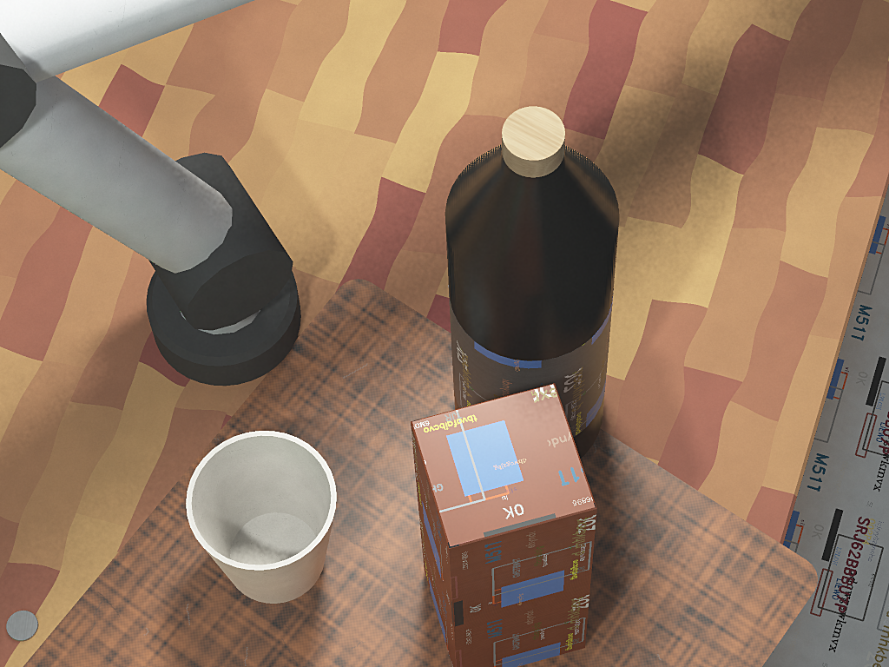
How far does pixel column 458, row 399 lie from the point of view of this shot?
133cm.
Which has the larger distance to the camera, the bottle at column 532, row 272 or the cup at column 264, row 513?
The cup.
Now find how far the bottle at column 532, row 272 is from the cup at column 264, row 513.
29cm.
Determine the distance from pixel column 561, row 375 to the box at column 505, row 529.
14cm.
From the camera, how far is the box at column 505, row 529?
113cm.
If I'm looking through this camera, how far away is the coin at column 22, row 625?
133cm.
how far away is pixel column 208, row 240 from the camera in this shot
128cm.
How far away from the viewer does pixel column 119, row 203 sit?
119cm.
